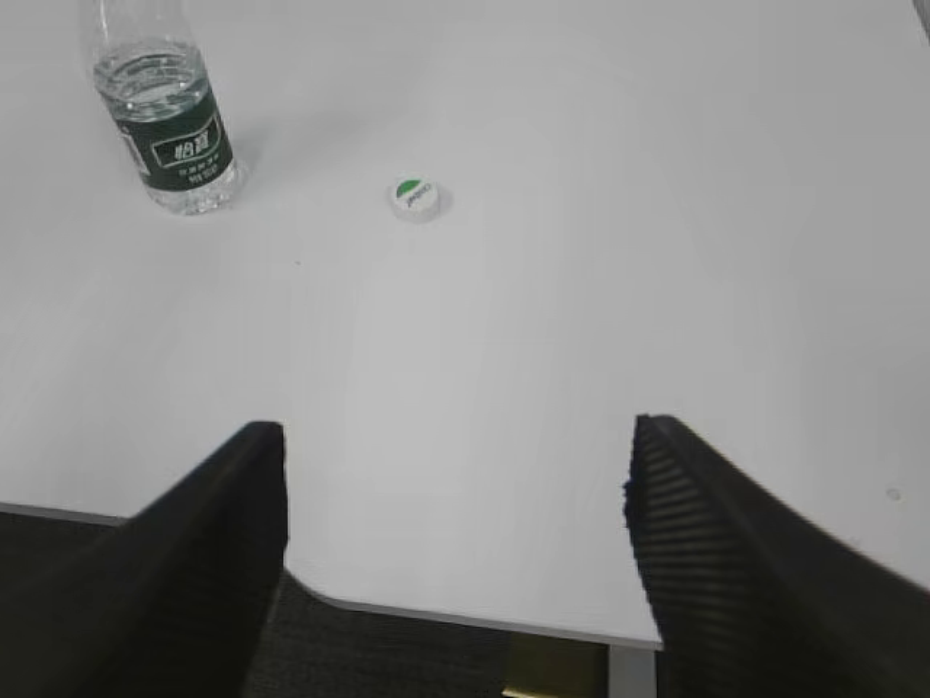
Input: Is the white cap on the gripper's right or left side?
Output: left
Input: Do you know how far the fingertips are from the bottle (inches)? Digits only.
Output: 13.5
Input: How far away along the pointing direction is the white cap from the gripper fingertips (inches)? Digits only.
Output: 13.7
